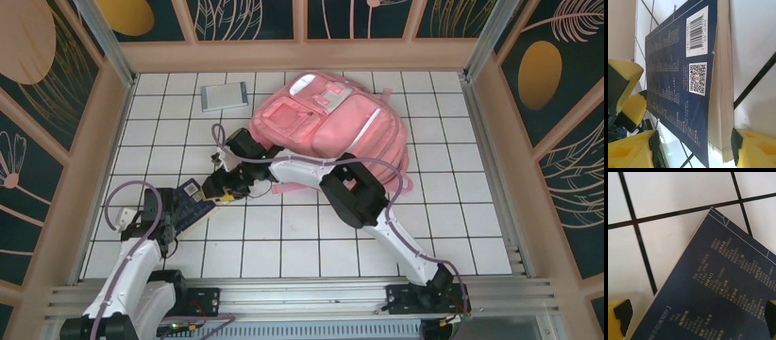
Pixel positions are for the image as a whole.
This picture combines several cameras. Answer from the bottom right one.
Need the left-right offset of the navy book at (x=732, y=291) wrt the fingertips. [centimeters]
2.7 centimeters right
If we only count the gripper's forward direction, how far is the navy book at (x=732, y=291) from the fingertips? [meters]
0.016 meters
